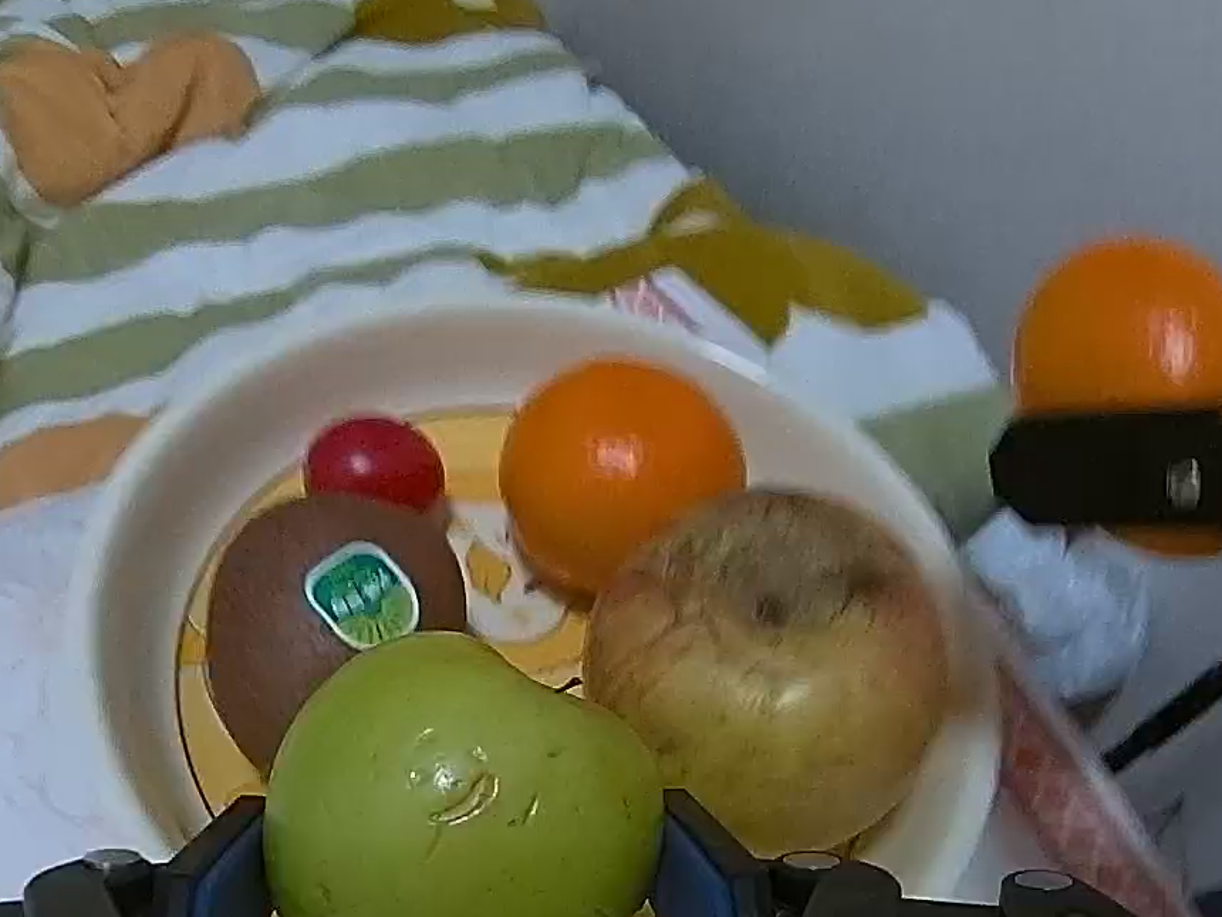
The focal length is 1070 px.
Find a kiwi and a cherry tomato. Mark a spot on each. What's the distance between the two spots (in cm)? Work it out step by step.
Kiwi: at (326, 603), depth: about 19.6 cm
Cherry tomato: at (374, 461), depth: about 24.5 cm
Offset in the image plane: about 3.2 cm
Depth offset = 24.5 - 19.6 = 4.9 cm
Total distance = sqrt(offset in the image plane^2 + depth offset^2) = sqrt(3.2^2 + 4.9^2) = 5.9 cm
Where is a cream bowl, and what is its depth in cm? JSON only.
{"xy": [127, 612], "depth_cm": 21.6}
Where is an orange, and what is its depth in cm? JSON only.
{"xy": [1150, 353], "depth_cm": 14.0}
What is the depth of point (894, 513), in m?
0.254
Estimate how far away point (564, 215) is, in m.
0.688
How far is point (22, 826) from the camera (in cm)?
20.8
